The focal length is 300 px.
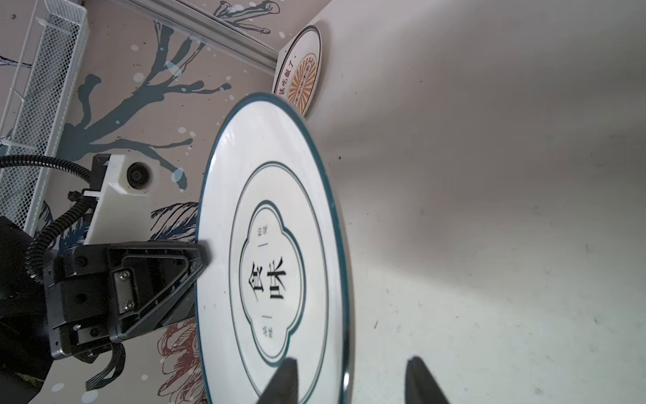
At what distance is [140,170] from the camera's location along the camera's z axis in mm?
273

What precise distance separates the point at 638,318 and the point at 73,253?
0.337m

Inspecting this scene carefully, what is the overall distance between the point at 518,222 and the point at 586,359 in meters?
0.075

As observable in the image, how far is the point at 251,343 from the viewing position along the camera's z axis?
17.1 cm

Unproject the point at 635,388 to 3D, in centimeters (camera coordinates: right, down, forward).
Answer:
(14.4, 8.1, 12.7)

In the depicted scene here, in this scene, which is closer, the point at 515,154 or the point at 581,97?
the point at 581,97

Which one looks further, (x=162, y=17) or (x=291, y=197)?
(x=162, y=17)

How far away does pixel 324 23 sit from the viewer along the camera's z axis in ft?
1.638

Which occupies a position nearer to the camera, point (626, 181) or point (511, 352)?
point (626, 181)

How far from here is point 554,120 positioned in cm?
17.5

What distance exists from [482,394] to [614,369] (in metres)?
0.075

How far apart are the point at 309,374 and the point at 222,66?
706mm

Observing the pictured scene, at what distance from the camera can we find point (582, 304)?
14.8cm

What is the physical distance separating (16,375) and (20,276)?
71 millimetres

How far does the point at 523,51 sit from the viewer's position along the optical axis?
0.655 ft

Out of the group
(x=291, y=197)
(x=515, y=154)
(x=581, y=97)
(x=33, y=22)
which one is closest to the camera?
(x=291, y=197)

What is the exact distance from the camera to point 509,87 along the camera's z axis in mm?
204

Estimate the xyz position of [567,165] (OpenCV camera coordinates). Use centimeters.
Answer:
(14.4, -2.0, 16.5)

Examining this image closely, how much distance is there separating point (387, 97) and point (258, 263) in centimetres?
23.3

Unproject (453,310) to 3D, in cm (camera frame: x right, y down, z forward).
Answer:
(9.5, 7.4, 21.3)

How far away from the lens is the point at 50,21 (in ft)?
1.667

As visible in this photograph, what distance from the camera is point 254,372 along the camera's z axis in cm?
16.3

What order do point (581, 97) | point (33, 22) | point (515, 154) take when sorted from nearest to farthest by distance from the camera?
point (581, 97)
point (515, 154)
point (33, 22)
